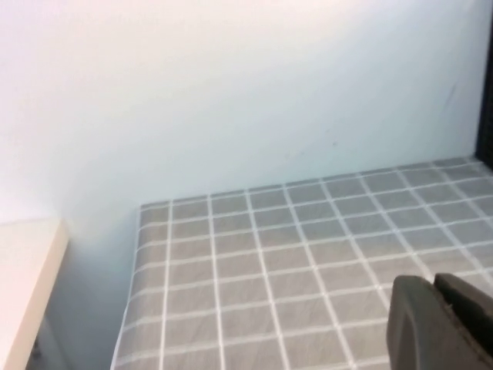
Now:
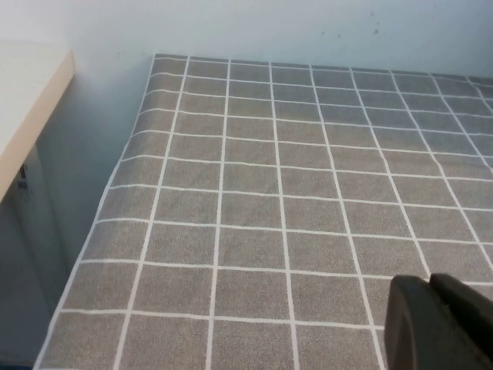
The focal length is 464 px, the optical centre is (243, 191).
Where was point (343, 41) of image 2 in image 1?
[308, 157]
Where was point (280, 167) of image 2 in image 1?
[274, 302]
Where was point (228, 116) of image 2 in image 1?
[216, 257]
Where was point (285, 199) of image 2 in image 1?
[284, 338]
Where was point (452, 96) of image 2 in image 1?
[420, 187]
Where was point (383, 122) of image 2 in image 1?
[361, 229]
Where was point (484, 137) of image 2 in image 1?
[459, 224]
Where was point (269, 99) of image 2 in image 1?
[251, 229]
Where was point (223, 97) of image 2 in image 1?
[209, 237]
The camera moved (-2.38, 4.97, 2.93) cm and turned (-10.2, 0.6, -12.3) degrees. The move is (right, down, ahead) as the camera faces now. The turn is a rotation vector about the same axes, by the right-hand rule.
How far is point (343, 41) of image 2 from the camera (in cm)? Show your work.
In image 1: (308, 157)
Lens distortion: small
With the camera's turn undone = (308, 157) rotated by (10.2, -0.6, 12.3) degrees = (320, 87)
Shift in y = 87 − 41 = 46 px
Pixels from centre = 87 − 191 = -104 px
Depth = (focal length × move down − pixels from centre × move ahead) ÷ shift = (464 × 4.97 − (-104) × 2.93) ÷ 46 = (2306.08 − (-304.72)) ÷ 46 = 2610.8 ÷ 46 = 56.8 cm
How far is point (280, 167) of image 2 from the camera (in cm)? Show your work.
In image 1: (274, 302)
Lens distortion: small
With the camera's turn undone = (274, 302) rotated by (10.2, -0.6, 12.3) degrees = (253, 221)
Shift in y = 221 − 167 = 54 px
Pixels from centre = 221 − 191 = 30 px
Depth = (focal length × move down − pixels from centre × move ahead) ÷ shift = (464 × 4.97 − 30 × 2.93) ÷ 54 = (2306.08 − 87.9) ÷ 54 = 2218.18 ÷ 54 = 41.1 cm
